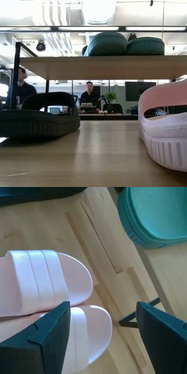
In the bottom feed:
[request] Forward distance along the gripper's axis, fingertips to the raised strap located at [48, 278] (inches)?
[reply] 5.4 in
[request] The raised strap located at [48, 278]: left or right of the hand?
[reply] left
